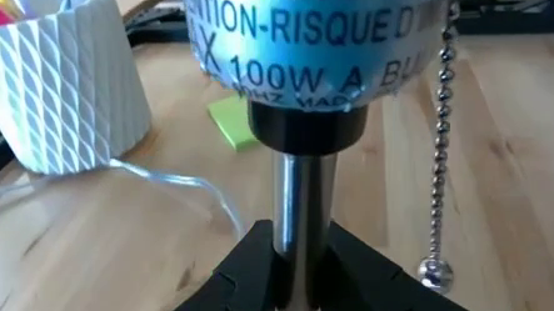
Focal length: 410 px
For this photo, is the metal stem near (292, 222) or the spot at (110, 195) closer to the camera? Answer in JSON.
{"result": "metal stem near (292, 222)"}
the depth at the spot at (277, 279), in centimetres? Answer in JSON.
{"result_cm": 8.4}
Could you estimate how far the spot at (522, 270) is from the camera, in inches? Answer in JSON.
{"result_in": 8.5}
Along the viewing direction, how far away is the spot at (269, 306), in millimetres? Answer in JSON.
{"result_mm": 70}
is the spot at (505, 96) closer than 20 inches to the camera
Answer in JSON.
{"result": true}
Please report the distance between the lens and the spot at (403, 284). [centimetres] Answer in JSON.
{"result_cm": 6.9}
